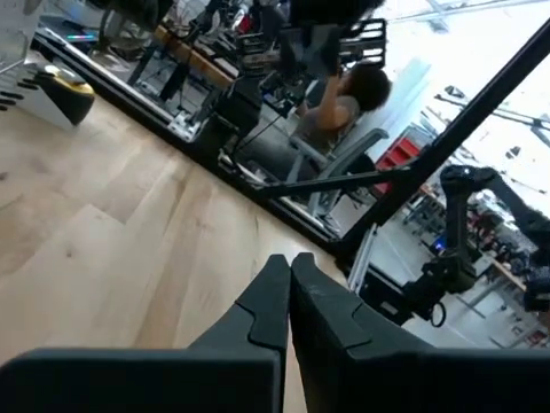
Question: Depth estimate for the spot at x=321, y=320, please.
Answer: 7 centimeters

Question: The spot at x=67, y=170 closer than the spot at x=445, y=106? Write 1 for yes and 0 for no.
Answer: 1

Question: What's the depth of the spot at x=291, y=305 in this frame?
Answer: 9 centimeters

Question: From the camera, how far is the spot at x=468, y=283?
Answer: 85 centimeters

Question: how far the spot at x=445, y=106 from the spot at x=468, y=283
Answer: 354 centimeters

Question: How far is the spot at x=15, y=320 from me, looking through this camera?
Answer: 23 centimeters

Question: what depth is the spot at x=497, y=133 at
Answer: 404 centimeters

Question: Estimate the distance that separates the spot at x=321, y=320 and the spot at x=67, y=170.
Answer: 42 centimeters

